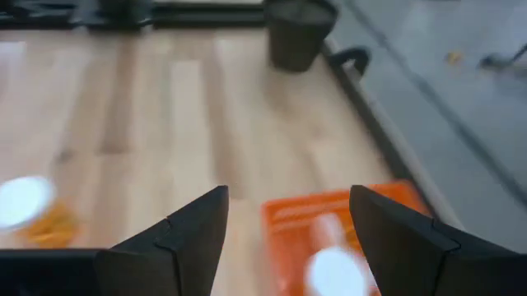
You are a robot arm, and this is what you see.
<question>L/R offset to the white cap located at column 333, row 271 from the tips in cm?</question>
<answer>Close to 4.1 cm right.</answer>
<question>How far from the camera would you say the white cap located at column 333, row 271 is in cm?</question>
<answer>Roughly 20.1 cm.</answer>
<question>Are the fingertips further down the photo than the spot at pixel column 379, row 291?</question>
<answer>No.</answer>
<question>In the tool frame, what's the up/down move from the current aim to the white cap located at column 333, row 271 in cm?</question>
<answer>Jog 10.1 cm down.</answer>
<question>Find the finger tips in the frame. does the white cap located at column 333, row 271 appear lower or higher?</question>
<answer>The white cap located at column 333, row 271 is lower in the frame.</answer>
